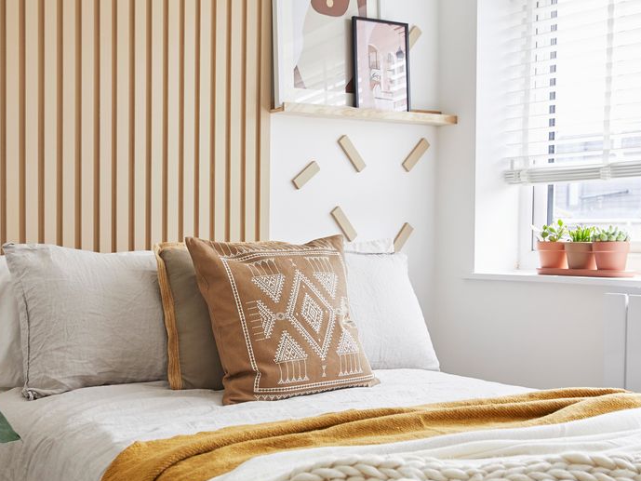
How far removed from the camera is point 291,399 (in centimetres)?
213

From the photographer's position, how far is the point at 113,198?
8.89ft

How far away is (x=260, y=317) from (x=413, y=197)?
140 centimetres

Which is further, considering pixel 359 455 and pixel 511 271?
pixel 511 271

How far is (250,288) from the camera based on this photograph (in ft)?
7.17

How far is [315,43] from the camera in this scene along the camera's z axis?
3.12 metres

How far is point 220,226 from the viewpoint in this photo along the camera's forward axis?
9.63 ft

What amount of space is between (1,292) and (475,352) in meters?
1.78

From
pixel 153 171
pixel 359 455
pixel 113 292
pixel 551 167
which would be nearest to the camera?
pixel 359 455

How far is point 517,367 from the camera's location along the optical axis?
321 cm

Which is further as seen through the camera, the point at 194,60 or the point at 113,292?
the point at 194,60

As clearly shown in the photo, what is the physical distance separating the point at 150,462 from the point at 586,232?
6.68 ft

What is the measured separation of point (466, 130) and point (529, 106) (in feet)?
0.88

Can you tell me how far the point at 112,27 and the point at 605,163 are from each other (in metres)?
1.72

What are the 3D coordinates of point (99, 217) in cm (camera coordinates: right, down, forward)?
(-67, -7, 268)

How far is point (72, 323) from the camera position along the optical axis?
2.20 meters

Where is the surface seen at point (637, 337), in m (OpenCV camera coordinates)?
(0.97, 0.30, 2.79)

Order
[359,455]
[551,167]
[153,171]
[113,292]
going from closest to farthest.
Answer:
1. [359,455]
2. [113,292]
3. [153,171]
4. [551,167]

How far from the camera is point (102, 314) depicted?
7.35 feet

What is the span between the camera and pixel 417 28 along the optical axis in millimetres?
3407

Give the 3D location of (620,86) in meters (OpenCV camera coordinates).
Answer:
(1.03, -0.53, 3.12)

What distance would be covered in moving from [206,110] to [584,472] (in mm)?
1927

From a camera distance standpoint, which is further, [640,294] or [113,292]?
[640,294]
